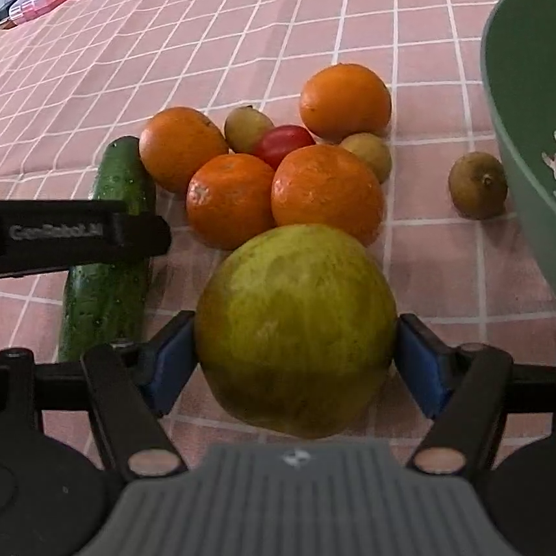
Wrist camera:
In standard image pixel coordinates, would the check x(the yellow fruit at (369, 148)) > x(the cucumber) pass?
yes
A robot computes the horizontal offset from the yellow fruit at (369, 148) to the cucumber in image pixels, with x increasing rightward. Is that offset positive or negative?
negative
